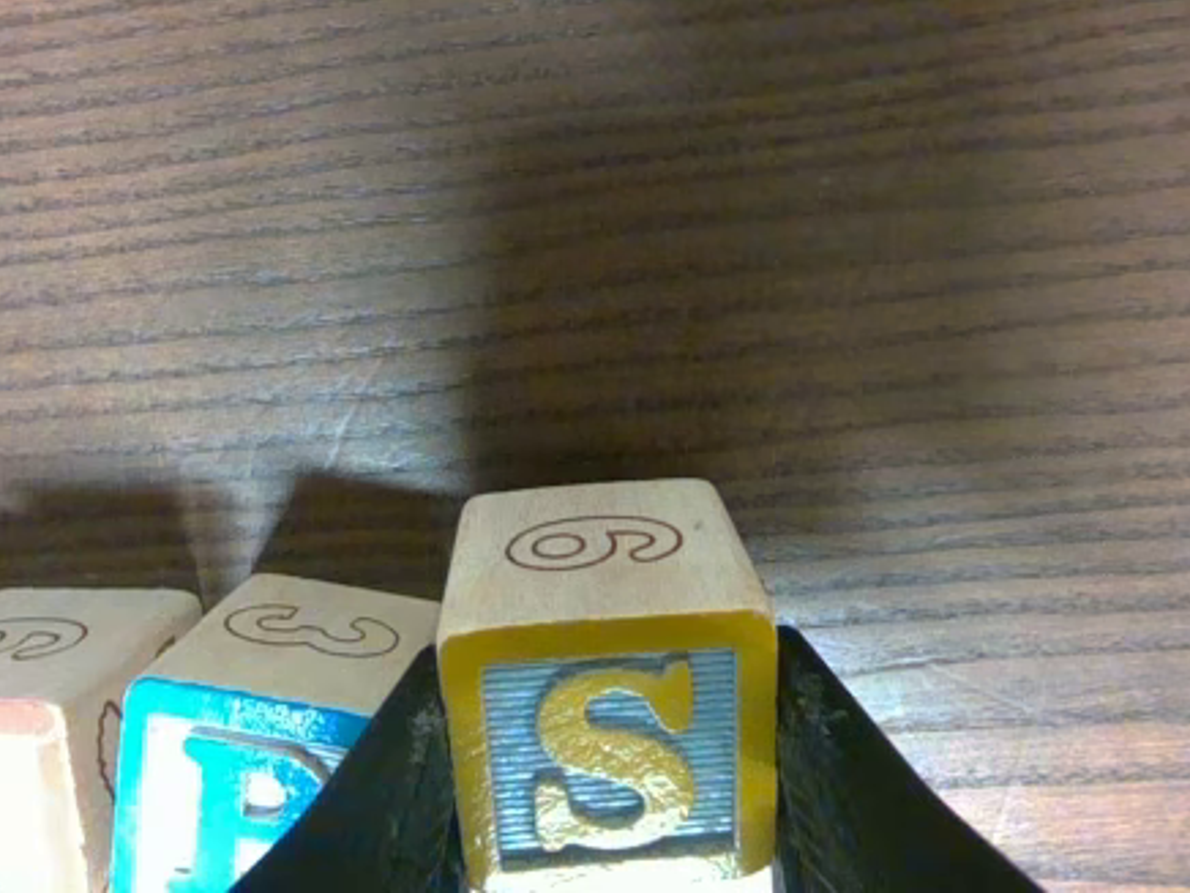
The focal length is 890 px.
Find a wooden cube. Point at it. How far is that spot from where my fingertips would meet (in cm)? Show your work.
Where the fingertips would meet: at (589, 723), depth ≈ 9.5 cm
Wooden cube: at (610, 629), depth ≈ 7.7 cm
Ahead = object depth − fingertip depth = 7.7 − 9.5 = -1.8 cm
Right of the fingertips ≈ 0.2 cm
Down from the fingertips ≈ -1.5 cm
Straight-line distance = √(ahead² + right² + down²) = √((-1.8)² + 0.2² + (-1.5)²) = 2.4 cm
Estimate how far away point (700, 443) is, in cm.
11.2
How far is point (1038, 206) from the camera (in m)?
0.105
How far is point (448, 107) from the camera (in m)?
0.107
